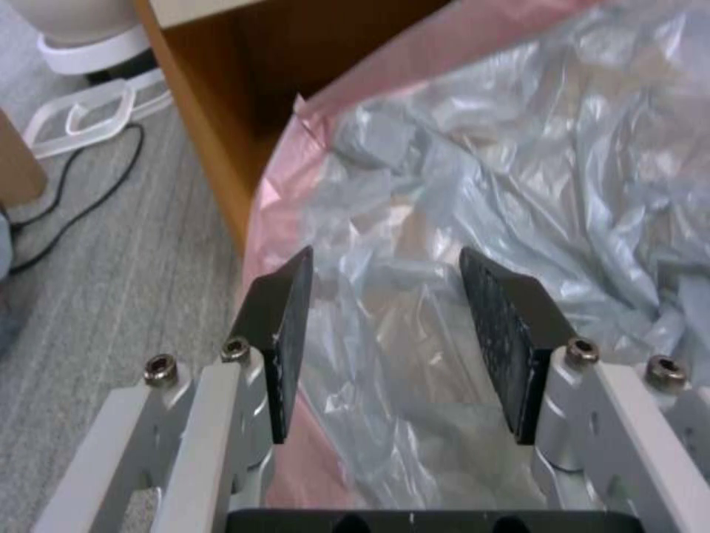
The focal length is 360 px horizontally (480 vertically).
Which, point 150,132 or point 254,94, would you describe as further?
point 150,132

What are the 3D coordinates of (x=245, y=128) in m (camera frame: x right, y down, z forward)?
(-0.156, -0.149, 0.518)

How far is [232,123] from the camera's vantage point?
1.503ft

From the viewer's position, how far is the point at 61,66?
2.774 ft

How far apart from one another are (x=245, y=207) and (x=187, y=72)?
0.148 m

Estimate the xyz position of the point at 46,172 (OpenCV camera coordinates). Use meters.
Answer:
(-0.645, -0.147, 0.750)

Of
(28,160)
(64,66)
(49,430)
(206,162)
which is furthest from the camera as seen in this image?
(64,66)

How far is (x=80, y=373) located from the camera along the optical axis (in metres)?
0.483

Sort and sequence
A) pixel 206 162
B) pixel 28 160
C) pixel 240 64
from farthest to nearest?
pixel 28 160, pixel 240 64, pixel 206 162

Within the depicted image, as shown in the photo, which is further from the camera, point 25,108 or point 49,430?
point 25,108

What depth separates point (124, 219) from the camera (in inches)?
25.11

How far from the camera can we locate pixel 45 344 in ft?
1.698

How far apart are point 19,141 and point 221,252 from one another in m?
0.481

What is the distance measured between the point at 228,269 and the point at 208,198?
15.0 cm

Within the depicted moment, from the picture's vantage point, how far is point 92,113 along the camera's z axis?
84.5 cm

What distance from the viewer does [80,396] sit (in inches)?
18.26

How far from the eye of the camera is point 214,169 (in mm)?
388

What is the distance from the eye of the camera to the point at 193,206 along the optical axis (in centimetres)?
62.6

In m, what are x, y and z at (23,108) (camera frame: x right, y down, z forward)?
(-0.868, -0.311, 0.942)

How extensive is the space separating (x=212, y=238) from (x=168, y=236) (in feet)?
0.274

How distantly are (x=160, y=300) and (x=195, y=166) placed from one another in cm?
24.2

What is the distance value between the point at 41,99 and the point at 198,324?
86.6cm

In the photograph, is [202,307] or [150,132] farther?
[150,132]
